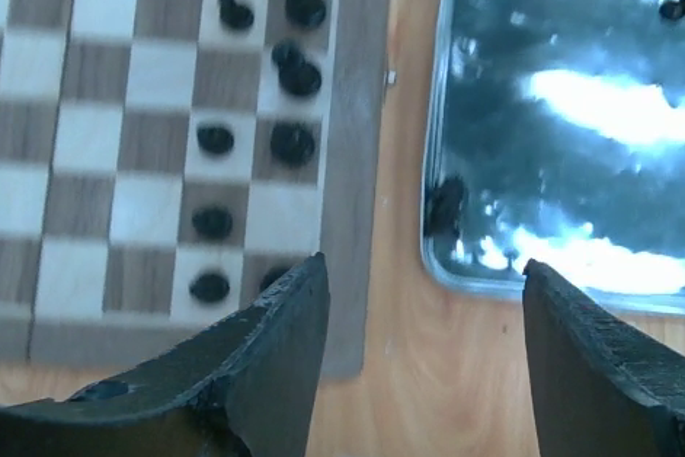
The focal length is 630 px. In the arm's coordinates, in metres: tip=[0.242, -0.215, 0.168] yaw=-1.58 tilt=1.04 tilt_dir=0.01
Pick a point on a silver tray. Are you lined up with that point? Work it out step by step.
Silver tray: pixel (618, 121)
Going straight down, the gripper lands at: (432, 285)
Gap right in the picture ≈ 0.091 m
Gap up in the picture ≈ 0.082 m
Picture right, in the arm's axes = (cos(yaw), sin(yaw)) = (cos(-1.58), sin(-1.58)) = (-0.009, -1.000)
Picture up, in the arm's axes = (-sin(yaw), cos(yaw)) = (1.000, -0.009)
Move = gap right * picture right + gap up * picture up = 0.091 * (-0.009, -1.000) + 0.082 * (1.000, -0.009) = (0.081, -0.092) m
Goal = tip + move = (0.242, -0.215) + (0.081, -0.092) = (0.323, -0.307) m
Length of the move = sqrt(0.081^2 + (-0.092)^2) = 0.123 m
Lined up (within 0.02 m)? 0.123 >= 0.02, so no
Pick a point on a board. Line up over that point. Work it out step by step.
Board: pixel (28, 61)
Going straight down, the gripper lands at: (432, 285)
Gap right in the picture ≈ -0.185 m
Gap up in the picture ≈ 0.096 m
Picture right, in the arm's axes = (cos(yaw), sin(yaw)) = (cos(-1.58), sin(-1.58)) = (-0.009, -1.000)
Picture up, in the arm's axes = (-sin(yaw), cos(yaw)) = (1.000, -0.009)
Move = gap right * picture right + gap up * picture up = -0.185 * (-0.009, -1.000) + 0.096 * (1.000, -0.009) = (0.098, 0.184) m
Goal = tip + move = (0.242, -0.215) + (0.098, 0.184) = (0.340, -0.031) m
Length of the move = sqrt(0.098^2 + 0.184^2) = 0.208 m
Lined up to begin with (within 0.02 m)? 0.208 >= 0.02, so no
